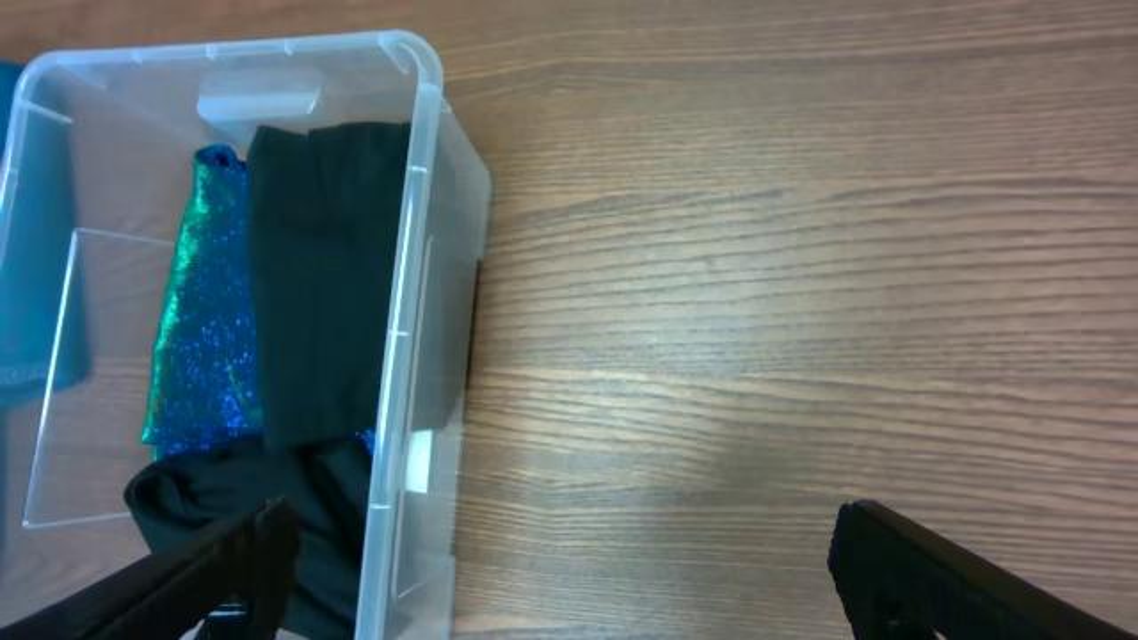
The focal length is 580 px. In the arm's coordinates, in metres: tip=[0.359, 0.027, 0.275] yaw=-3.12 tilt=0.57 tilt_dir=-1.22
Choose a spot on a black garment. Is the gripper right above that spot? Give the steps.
Black garment: pixel (326, 175)
Going straight down, the gripper lands at: (655, 418)
Offset right in the image ~ -0.200 m
Offset up in the image ~ 0.151 m
Image right, in the arm's axes = (cos(yaw), sin(yaw)) = (cos(-3.12), sin(-3.12)) = (-1.000, -0.022)
Image up, in the arm's axes = (-sin(yaw), cos(yaw)) = (0.022, -1.000)
Move = offset right * image right + offset up * image up = -0.200 * (-1.000, -0.022) + 0.151 * (0.022, -1.000) = (0.203, -0.147) m
Target = tip + move = (0.359, 0.027) + (0.203, -0.147) = (0.562, -0.120) m
Length of the move = sqrt(0.203**2 + (-0.147)**2) = 0.251 m
Lined up (within 0.02 m)? 0.251 >= 0.02, so no
